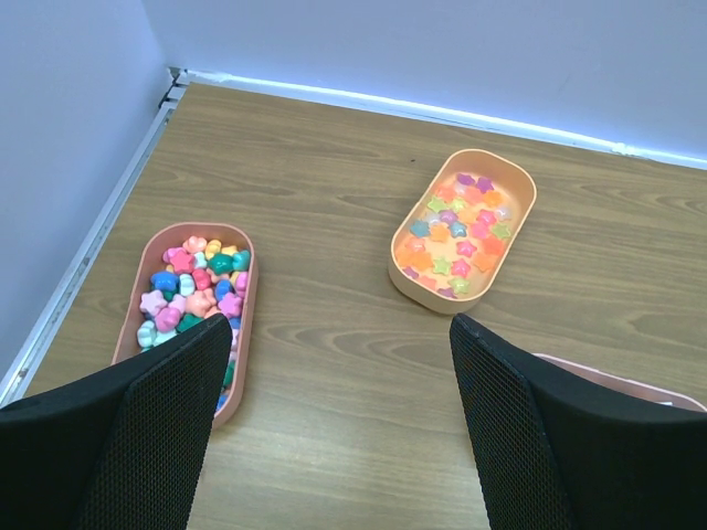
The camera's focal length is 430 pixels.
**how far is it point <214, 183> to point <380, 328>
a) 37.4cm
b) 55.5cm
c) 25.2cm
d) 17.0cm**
c

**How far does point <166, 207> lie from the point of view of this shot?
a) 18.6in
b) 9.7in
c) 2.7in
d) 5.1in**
a

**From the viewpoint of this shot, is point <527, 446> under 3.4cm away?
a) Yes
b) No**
b

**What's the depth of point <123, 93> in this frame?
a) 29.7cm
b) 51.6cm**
b

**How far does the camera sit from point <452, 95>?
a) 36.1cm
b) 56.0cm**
b

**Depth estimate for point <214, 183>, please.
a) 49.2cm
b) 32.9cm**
a

